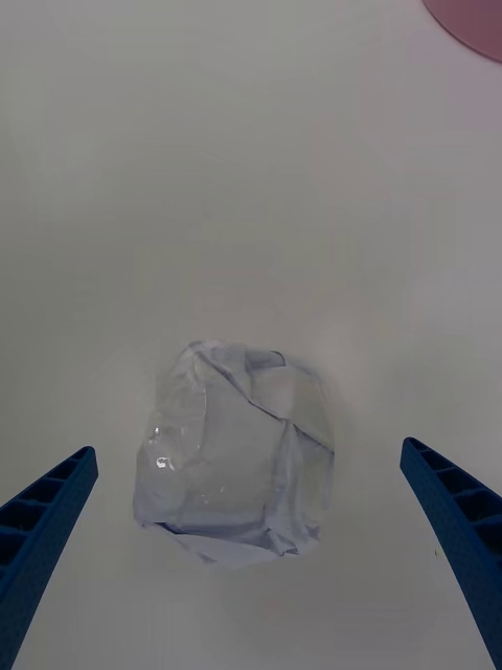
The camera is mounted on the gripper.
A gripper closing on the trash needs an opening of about 6 centimeters.
